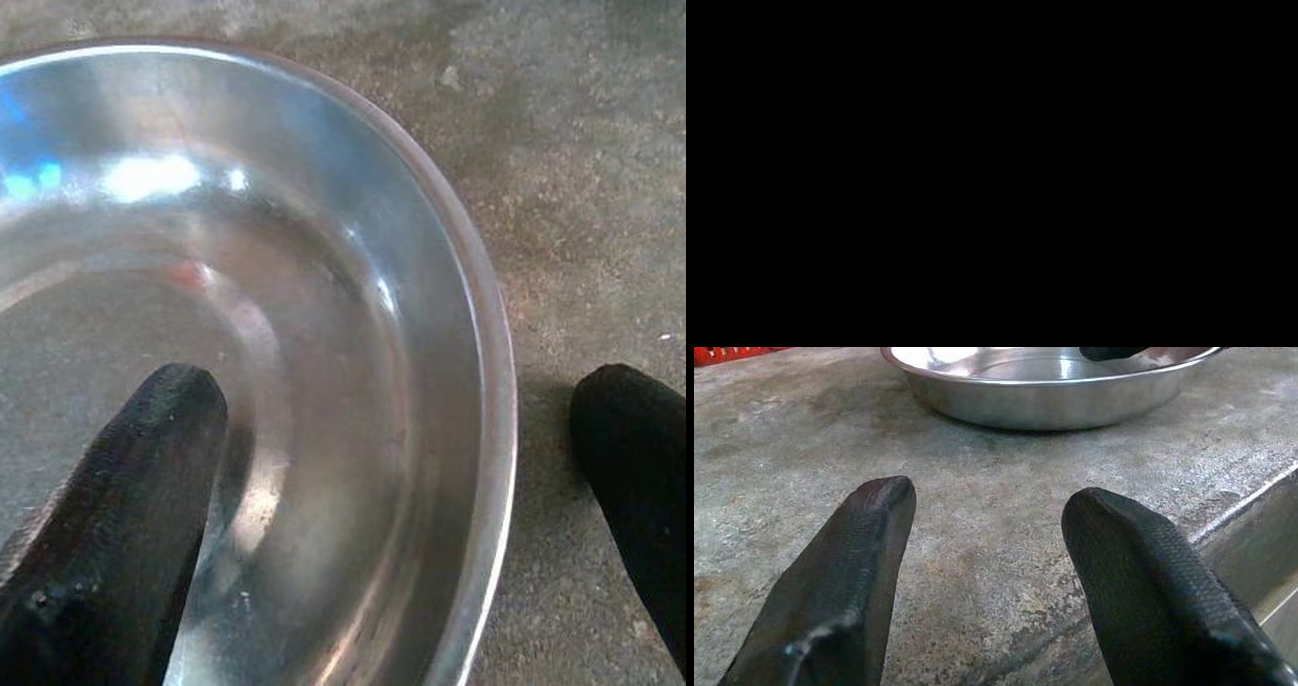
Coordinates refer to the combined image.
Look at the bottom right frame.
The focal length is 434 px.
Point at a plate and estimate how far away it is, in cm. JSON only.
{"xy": [1043, 360], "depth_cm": 27.6}
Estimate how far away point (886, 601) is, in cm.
8.6
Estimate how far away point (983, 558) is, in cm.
12.6
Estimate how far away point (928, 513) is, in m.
0.148
